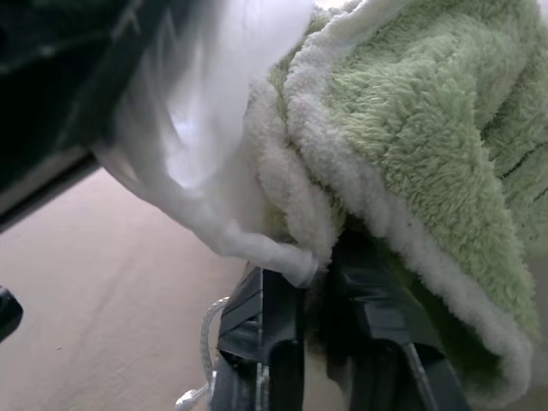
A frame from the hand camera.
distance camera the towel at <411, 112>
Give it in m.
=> 0.065 m.
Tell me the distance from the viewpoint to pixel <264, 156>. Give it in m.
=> 0.066 m.
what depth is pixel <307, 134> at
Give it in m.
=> 0.066 m.
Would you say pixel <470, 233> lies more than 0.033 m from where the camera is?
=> Yes.
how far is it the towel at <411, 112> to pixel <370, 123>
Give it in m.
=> 0.008 m.
